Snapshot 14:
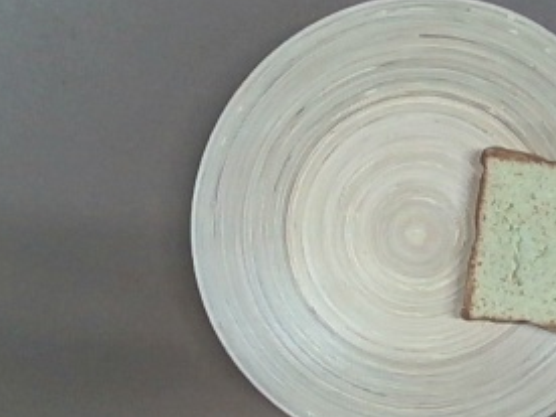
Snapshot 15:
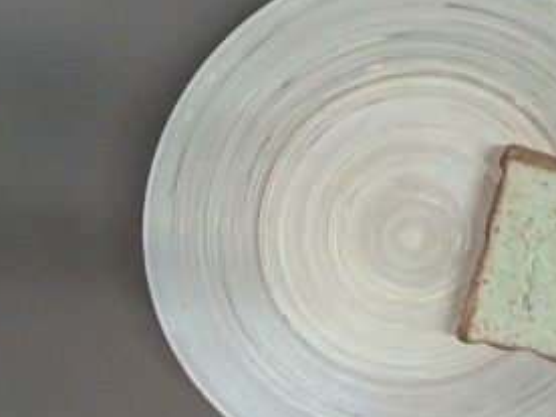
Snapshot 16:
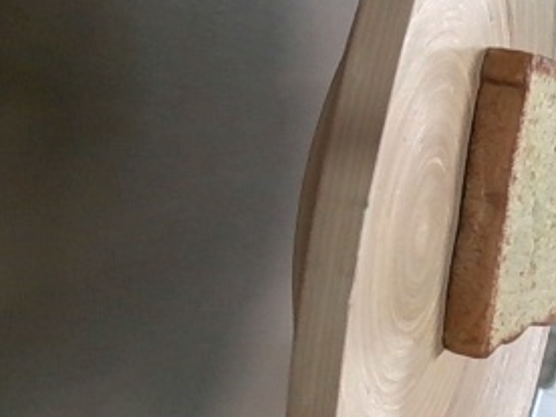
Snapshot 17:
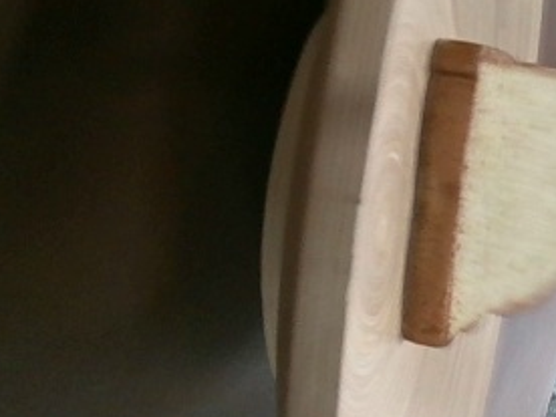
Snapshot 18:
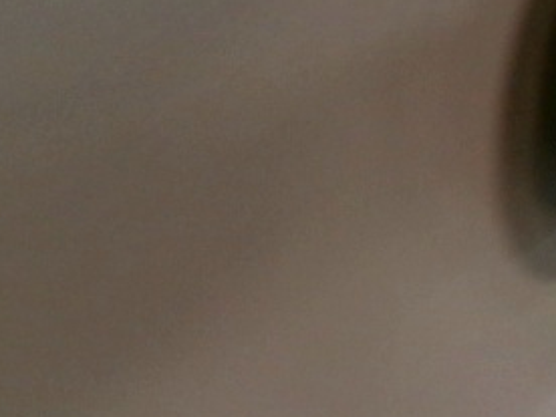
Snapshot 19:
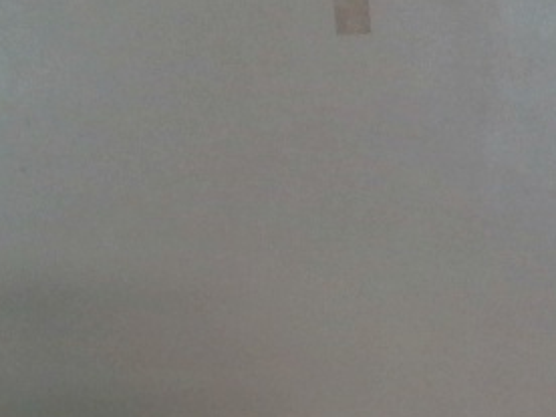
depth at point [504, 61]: 53.4 cm
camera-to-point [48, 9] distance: 55.7 cm
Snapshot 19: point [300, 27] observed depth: 54.4 cm
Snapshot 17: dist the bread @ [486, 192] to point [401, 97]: 3.9 cm
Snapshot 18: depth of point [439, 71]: 39.8 cm
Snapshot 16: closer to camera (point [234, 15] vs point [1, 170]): point [1, 170]
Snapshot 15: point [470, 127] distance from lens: 43.2 cm
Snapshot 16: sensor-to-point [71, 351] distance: 26.2 cm
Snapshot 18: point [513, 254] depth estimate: 50.7 cm
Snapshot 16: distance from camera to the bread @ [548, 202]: 24.5 cm
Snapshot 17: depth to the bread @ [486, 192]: 20.7 cm
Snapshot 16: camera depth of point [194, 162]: 30.6 cm
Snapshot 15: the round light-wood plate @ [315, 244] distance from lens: 45.4 cm
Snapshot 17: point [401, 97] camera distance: 18.8 cm
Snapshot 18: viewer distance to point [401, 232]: 41.3 cm
